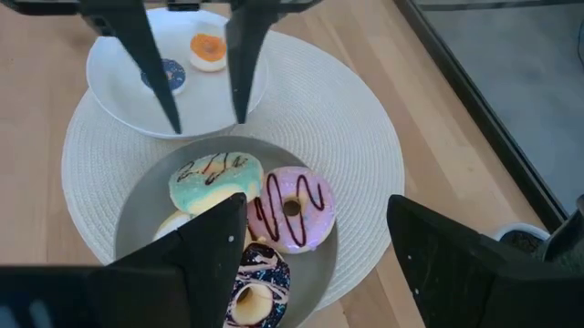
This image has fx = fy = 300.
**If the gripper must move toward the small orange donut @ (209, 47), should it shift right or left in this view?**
Left

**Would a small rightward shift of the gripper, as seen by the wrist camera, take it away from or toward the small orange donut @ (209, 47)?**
Away from

